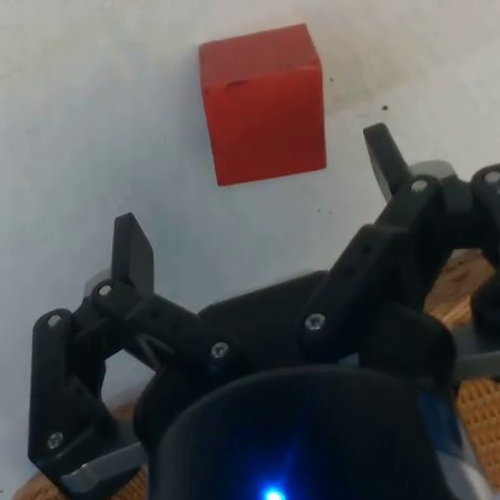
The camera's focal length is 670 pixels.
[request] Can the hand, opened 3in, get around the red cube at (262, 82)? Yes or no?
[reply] Yes
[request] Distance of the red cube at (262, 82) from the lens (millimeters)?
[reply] Depth: 267mm.
